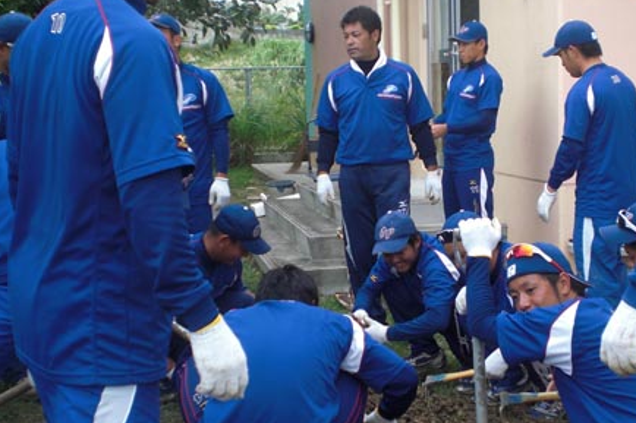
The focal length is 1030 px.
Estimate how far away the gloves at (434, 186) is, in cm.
525.0
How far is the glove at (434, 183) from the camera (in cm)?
525.0
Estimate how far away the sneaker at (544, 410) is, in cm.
430.1
